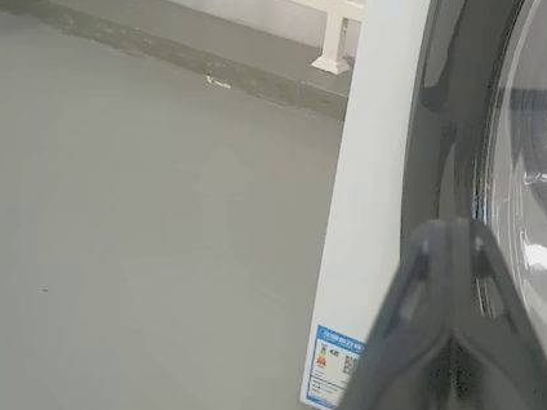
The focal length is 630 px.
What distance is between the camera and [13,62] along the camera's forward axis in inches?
51.83

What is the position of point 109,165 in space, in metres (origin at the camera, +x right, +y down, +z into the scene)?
(-0.240, -0.060, 1.063)

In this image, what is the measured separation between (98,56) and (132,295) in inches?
28.79

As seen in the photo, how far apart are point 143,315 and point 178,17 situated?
0.908 meters

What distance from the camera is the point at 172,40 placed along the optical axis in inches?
55.91

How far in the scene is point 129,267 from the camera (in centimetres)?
87.4

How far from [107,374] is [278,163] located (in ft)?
1.702

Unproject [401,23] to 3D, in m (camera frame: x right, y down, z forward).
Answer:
(0.096, -0.138, 0.473)

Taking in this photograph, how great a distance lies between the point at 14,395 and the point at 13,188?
37.2 cm

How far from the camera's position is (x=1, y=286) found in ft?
2.706

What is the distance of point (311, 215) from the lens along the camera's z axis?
1022 millimetres

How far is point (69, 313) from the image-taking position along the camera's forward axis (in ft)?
2.609

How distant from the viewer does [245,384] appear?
0.731m

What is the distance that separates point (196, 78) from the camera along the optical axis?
1396mm

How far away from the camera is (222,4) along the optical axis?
154.4 centimetres

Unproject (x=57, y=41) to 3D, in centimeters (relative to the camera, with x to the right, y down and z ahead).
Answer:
(-42.2, -33.1, 142.2)
